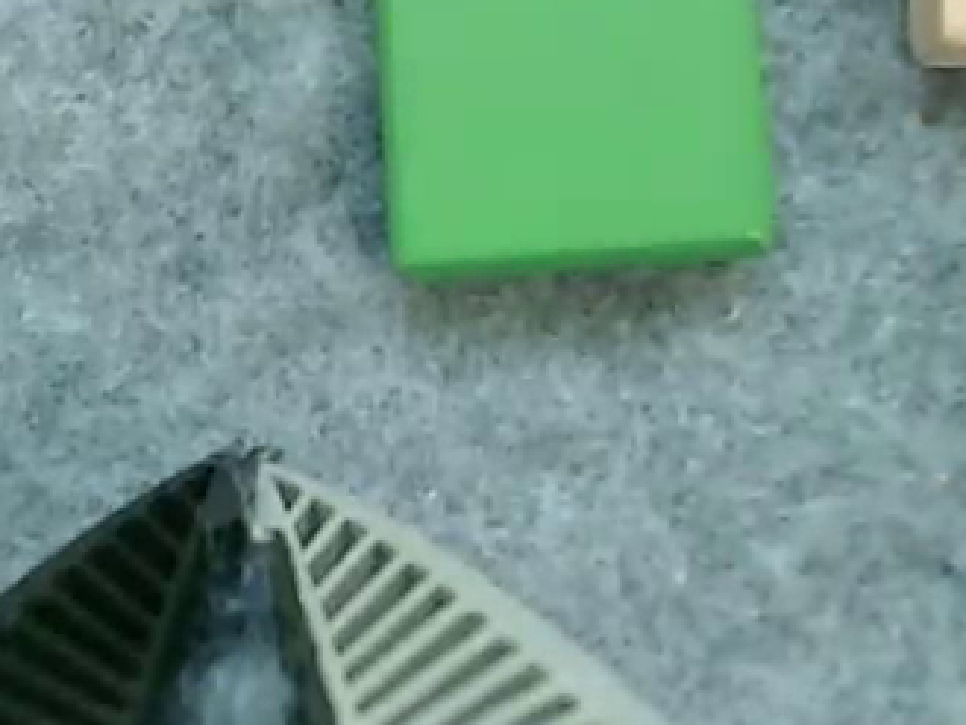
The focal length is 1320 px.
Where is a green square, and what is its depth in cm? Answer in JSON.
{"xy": [574, 104], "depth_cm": 12.2}
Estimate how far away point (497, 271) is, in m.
0.12
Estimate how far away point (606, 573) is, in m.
0.13
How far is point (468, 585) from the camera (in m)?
0.10
